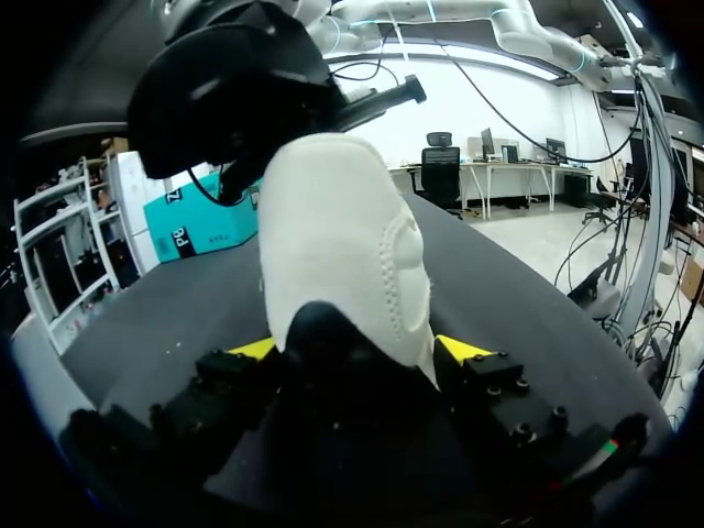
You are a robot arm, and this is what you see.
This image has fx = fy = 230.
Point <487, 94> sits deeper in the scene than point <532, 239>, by 0.6 metres.
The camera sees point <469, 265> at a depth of 0.2 metres.
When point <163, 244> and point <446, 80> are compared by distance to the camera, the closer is point <163, 244>.
